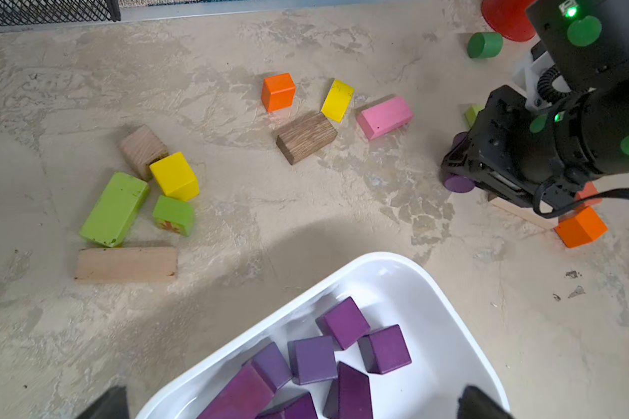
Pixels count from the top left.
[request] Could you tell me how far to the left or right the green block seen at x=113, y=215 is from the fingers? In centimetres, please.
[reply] 15.2 centimetres to the left.
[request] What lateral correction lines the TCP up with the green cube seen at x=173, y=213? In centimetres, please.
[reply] 10.1 centimetres to the left.
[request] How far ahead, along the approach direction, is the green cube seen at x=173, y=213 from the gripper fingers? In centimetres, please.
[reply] 18.4 centimetres.
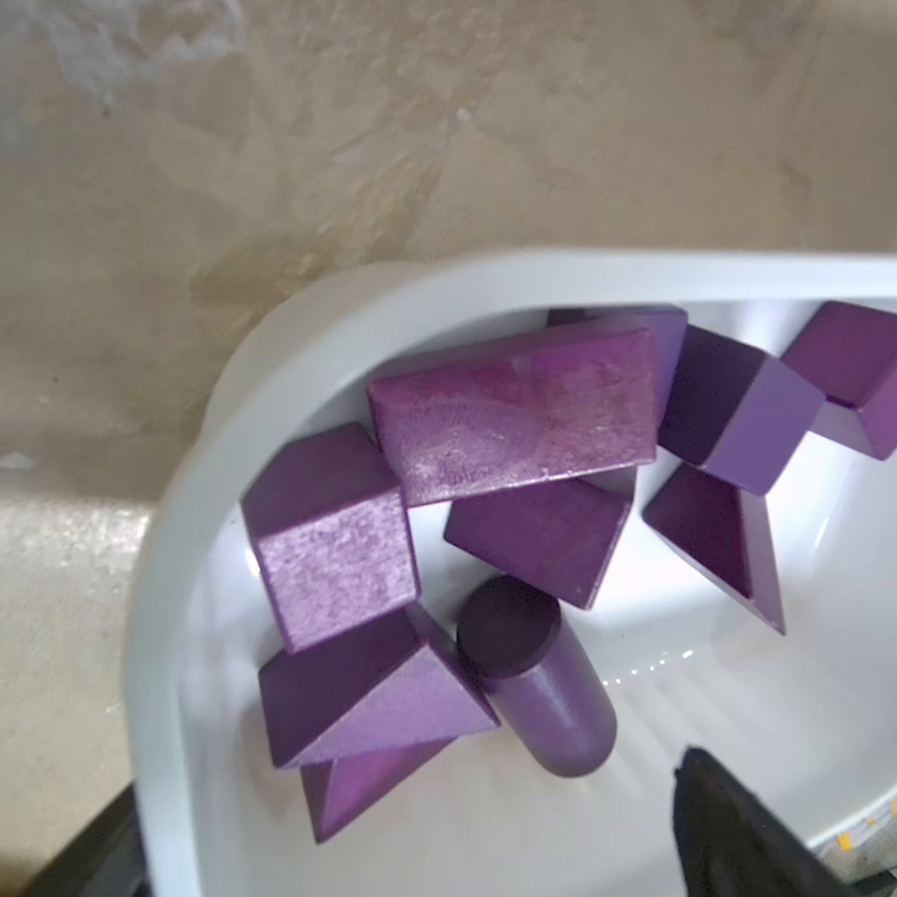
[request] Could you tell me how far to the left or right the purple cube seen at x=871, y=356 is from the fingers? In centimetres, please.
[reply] 11.6 centimetres to the right.
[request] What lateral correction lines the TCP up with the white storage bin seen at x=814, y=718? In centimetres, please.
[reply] 13.2 centimetres to the right.
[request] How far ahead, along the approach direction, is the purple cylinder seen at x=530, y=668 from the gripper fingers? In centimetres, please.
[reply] 4.0 centimetres.
